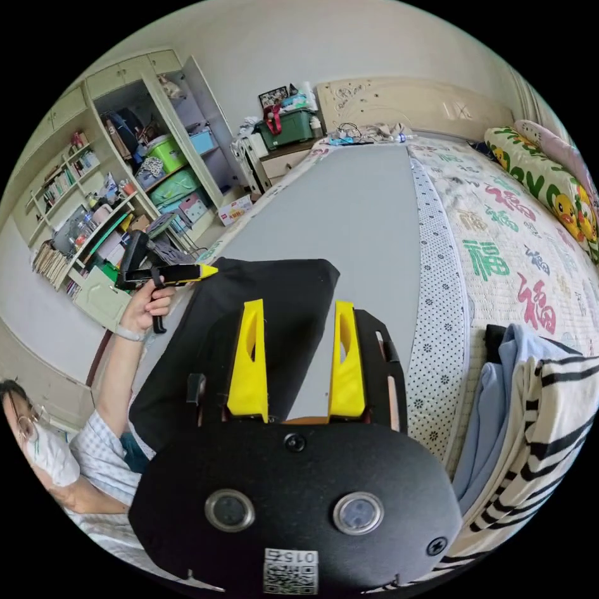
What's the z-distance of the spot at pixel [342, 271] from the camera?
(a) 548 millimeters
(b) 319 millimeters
b
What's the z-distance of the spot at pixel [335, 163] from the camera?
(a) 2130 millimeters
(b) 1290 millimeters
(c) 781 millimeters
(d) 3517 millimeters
c
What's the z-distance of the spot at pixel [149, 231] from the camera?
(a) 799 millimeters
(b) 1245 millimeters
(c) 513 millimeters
b
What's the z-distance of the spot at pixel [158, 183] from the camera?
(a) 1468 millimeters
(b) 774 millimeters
a
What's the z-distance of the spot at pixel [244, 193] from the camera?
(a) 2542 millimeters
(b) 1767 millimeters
a
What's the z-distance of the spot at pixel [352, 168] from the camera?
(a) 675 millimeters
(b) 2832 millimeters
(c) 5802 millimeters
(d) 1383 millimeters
a
